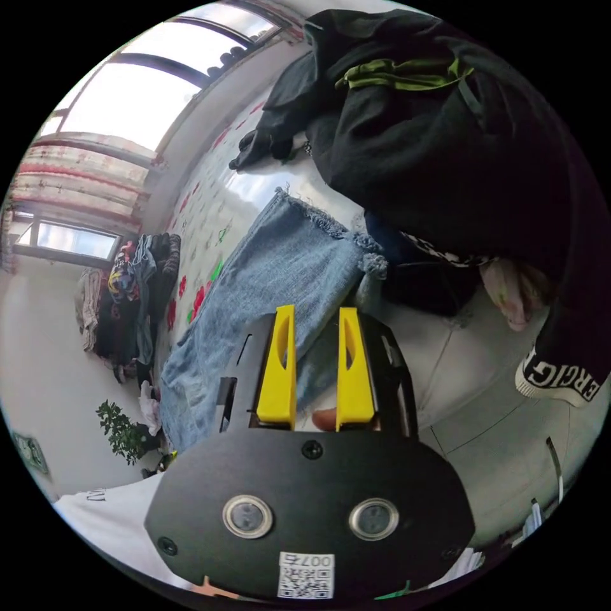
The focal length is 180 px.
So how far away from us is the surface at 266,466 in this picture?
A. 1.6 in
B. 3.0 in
A
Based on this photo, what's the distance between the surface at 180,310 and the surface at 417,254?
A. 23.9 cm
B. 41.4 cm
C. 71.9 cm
C
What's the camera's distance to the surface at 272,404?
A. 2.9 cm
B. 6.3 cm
B
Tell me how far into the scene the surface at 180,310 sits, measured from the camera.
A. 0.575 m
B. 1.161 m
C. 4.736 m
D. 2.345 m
A
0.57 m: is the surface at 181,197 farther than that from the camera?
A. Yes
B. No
A
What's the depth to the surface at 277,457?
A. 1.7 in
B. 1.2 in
A
